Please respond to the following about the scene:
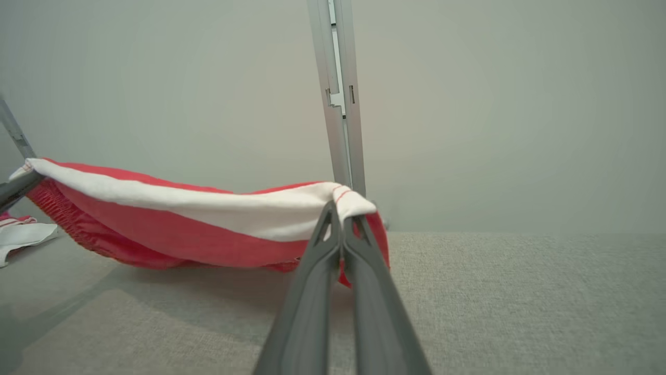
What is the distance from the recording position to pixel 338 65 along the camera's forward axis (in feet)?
1.546

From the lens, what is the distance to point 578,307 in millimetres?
169

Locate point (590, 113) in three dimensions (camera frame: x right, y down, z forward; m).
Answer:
(0.432, -0.121, 0.407)

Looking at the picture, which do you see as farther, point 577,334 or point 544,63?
point 544,63

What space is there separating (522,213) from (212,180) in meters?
0.677

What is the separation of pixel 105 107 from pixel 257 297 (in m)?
0.677

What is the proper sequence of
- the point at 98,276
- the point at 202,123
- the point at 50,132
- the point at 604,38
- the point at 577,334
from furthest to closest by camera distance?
the point at 50,132, the point at 202,123, the point at 604,38, the point at 98,276, the point at 577,334

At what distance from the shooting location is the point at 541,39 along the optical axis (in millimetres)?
387

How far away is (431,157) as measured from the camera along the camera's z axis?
49.2cm

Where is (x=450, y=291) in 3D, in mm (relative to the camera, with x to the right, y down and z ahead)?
(92, 81, 196)

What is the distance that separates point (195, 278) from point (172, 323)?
5.0 cm

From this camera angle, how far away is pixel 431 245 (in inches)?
9.92

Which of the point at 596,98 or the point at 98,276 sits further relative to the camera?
the point at 596,98

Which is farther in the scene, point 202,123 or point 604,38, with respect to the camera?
point 202,123

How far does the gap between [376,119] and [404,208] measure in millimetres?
195

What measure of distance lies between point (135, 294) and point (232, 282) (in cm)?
9.2

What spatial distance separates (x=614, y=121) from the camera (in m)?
0.402

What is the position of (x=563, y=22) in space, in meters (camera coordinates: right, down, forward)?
(0.356, -0.252, 0.372)

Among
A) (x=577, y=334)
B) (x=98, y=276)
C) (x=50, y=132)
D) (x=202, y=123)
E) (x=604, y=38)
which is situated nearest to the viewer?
(x=577, y=334)

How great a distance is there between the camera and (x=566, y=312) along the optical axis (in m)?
0.167

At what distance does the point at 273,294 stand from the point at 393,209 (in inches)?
15.13

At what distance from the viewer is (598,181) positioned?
0.442 m

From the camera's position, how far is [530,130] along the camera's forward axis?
1.433ft
